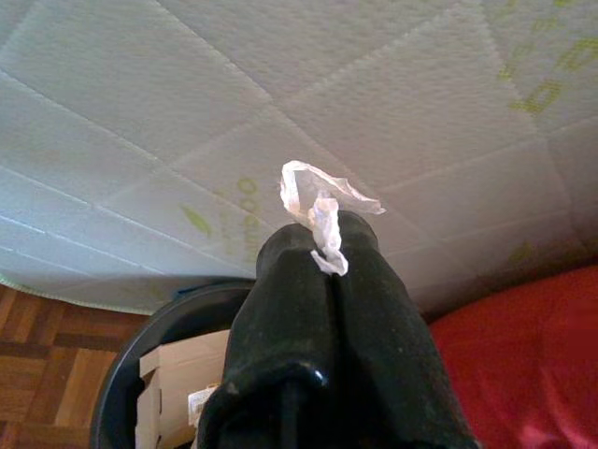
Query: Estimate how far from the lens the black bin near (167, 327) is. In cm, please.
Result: Looks like 50.6 cm.
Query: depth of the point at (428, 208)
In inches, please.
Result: That's 11.2 in.
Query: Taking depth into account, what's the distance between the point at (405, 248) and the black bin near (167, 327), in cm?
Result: 33.5 cm or so.
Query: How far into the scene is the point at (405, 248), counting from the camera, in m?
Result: Close to 0.358 m.
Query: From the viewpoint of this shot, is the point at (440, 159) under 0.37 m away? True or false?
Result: True
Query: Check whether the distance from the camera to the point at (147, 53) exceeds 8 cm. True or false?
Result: True
